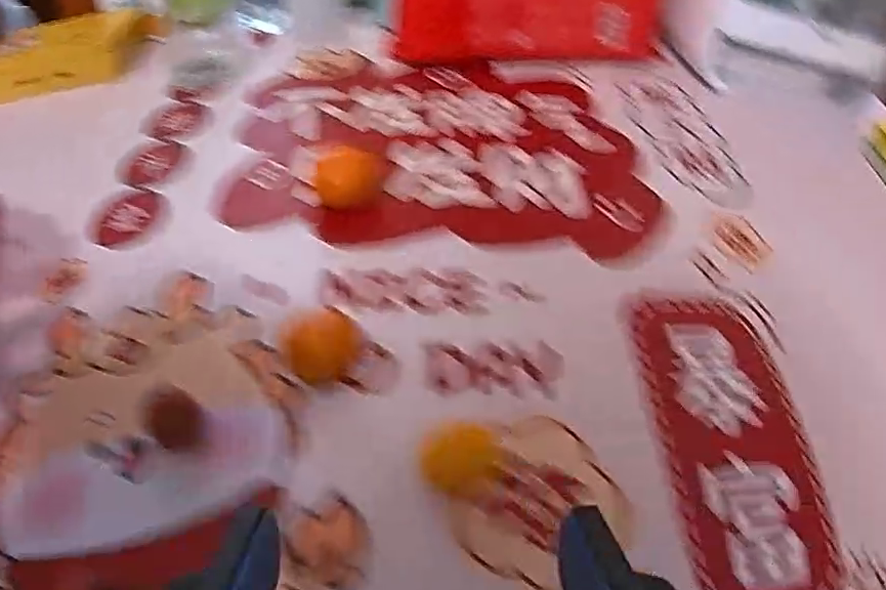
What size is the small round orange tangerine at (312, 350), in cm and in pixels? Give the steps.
Physical size ≈ 3.8 cm
Edge pixels: (292, 371), (347, 316)
Apparent size = √((347 - 292)² + (371 - 316)²) = 78 px
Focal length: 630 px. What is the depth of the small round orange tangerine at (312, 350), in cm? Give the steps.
Depth = focal length × physical size / apparent size = 630 × 3.8 / 78 = 30.7 cm
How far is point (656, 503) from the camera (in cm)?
27.8
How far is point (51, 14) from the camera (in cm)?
163.2
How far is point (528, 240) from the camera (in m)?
0.393
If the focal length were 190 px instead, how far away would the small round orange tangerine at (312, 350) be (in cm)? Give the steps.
Depth = focal length × physical size / apparent size = 190 × 3.8 / 78 = 9.3 cm
